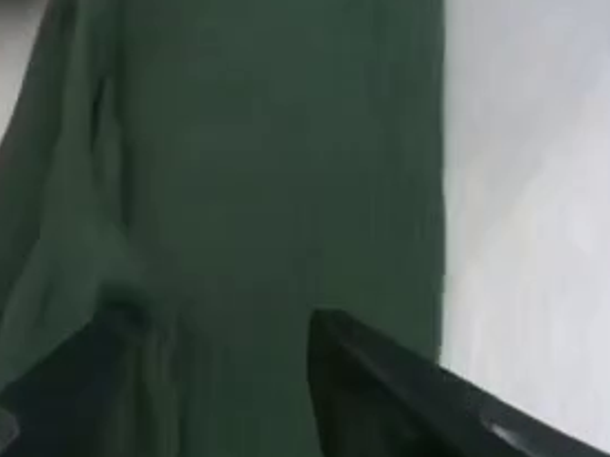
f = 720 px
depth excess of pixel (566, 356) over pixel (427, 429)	22.5 cm.
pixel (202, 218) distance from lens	27.9 cm.
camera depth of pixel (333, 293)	28.0 cm.
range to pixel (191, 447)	24.1 cm.
